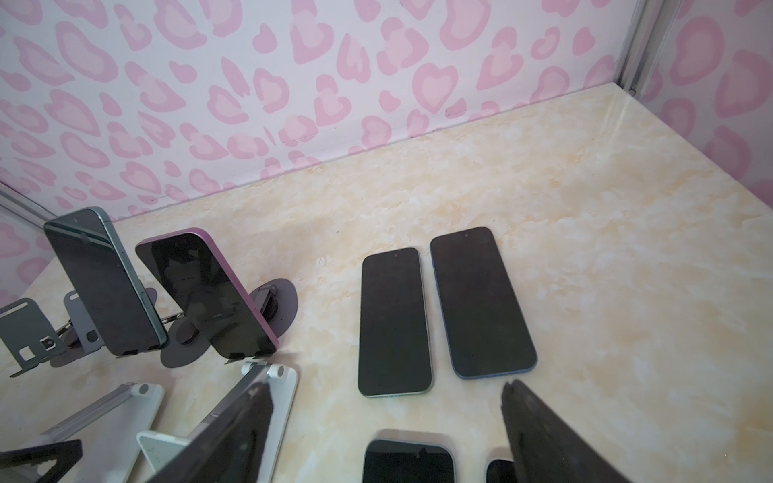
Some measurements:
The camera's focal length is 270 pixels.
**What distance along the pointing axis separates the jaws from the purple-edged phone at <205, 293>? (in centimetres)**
To be level with the purple-edged phone at <205, 293>, the gripper must still advance 14.5 cm.

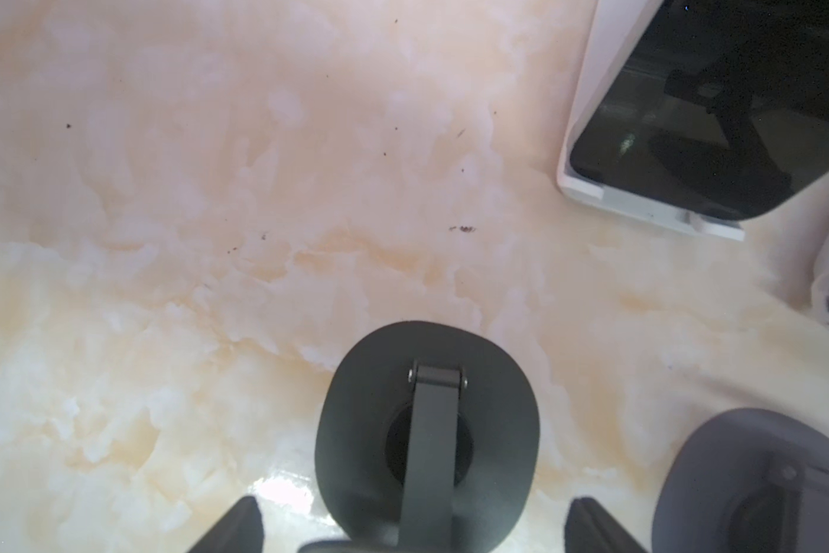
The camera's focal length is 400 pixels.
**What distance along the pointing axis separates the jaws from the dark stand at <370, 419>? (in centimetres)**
To be level with the dark stand at <370, 419>, the gripper must still advance 4.8 cm.

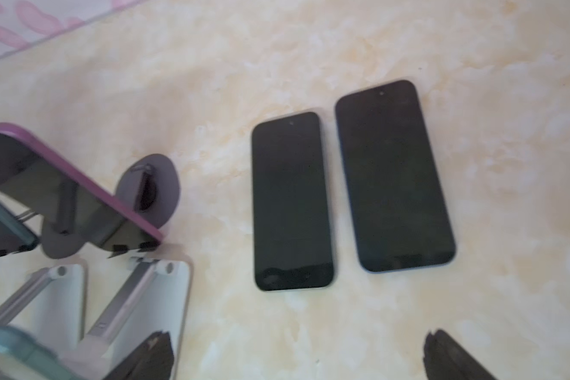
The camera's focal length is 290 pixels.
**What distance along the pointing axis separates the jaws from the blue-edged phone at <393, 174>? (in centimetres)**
To be level with the blue-edged phone at <393, 174>, the gripper must still advance 15.0 cm.

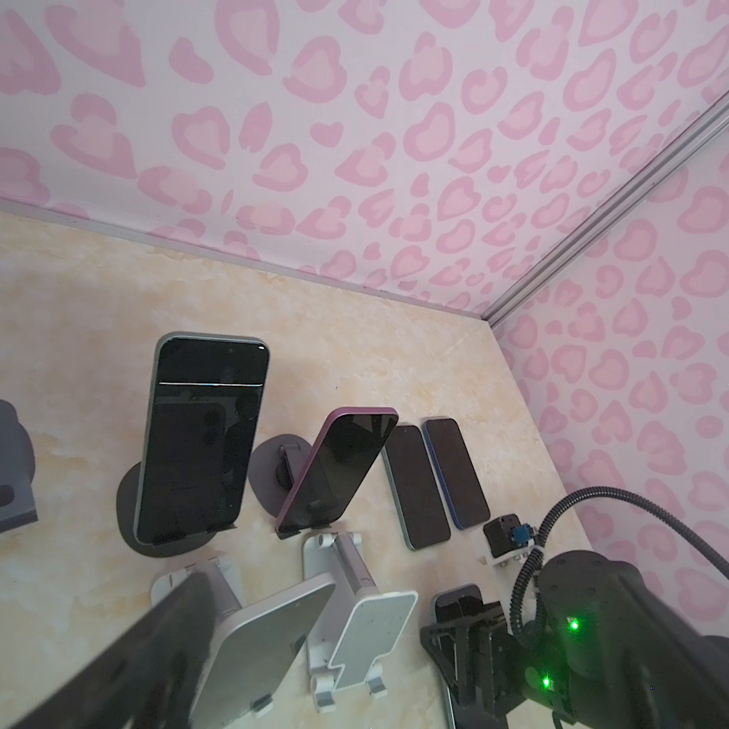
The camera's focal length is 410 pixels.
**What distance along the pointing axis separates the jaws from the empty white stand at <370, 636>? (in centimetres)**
To be level with the empty white stand at <370, 636>, the gripper must still advance 14.6 cm.

